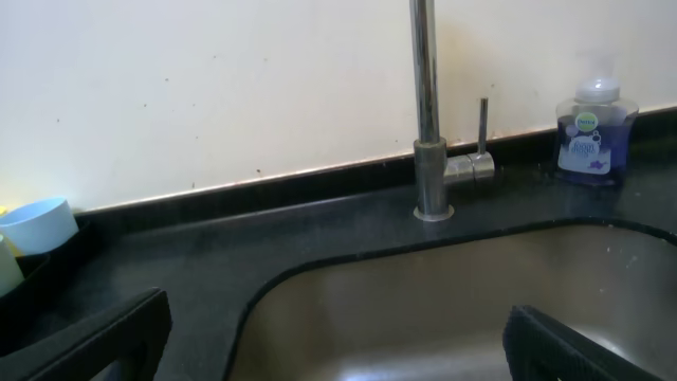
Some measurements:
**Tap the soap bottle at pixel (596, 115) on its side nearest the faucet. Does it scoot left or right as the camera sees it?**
right

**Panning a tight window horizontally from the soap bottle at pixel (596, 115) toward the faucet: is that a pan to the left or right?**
left

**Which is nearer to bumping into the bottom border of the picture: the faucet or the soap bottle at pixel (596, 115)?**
the faucet

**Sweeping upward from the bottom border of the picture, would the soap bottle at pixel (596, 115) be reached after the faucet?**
yes

